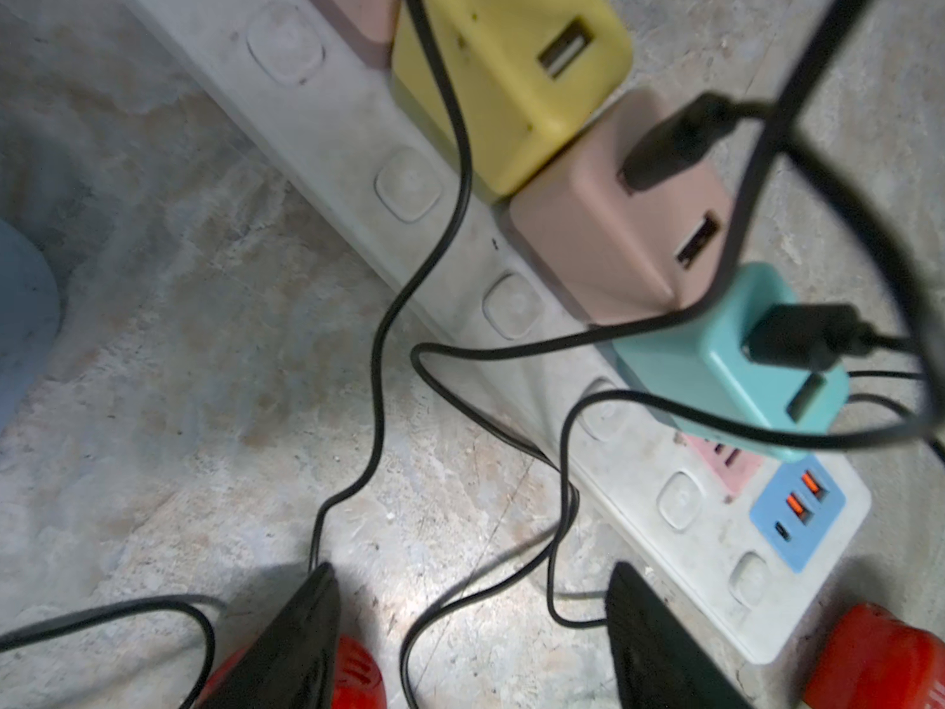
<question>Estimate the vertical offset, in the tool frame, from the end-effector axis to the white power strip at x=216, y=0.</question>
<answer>109 millimetres up</answer>
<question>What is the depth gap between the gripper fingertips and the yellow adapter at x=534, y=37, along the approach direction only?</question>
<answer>26 millimetres</answer>
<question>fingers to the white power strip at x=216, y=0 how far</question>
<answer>140 millimetres</answer>
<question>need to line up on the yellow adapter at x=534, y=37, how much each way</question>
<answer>10 millimetres right, 98 millimetres up</answer>
